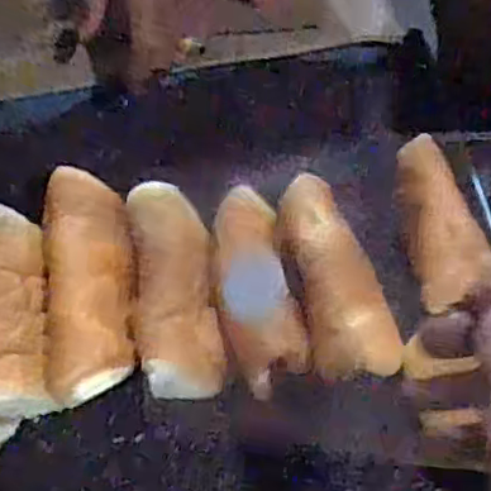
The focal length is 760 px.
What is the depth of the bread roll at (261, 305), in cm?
50.7
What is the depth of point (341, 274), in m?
0.496
